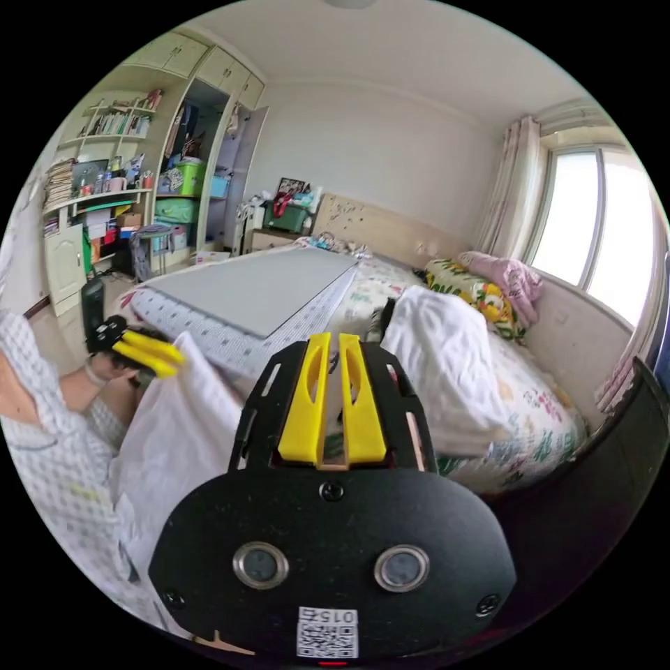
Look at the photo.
<question>Depth to the surface at x=308, y=250, please.
Options: 1.96 meters | 1.12 meters</question>
<answer>1.96 meters</answer>
<question>What's the camera depth reading for the surface at x=295, y=257?
Options: 1.49 meters | 2.27 meters</question>
<answer>1.49 meters</answer>
<question>Tell me: the surface at x=317, y=320 or the surface at x=318, y=296, which is nearer the camera?
Options: the surface at x=317, y=320 | the surface at x=318, y=296</question>
<answer>the surface at x=317, y=320</answer>
<question>Find the distance between the surface at x=295, y=257 and the surface at x=308, y=250.
Options: 0.54 meters | 0.27 meters | 1.07 meters | 2.10 meters</question>
<answer>0.54 meters</answer>
<question>Guess how far the surface at x=495, y=231 is from the lens.
Options: 3.20 meters | 1.93 meters</question>
<answer>1.93 meters</answer>
<question>what is distance of the surface at x=502, y=305 to the camera
Options: 1.33 meters | 2.17 meters</question>
<answer>1.33 meters</answer>
<question>Estimate the camera's range to the surface at x=342, y=169.
Options: 2.49 meters | 3.68 meters</question>
<answer>2.49 meters</answer>
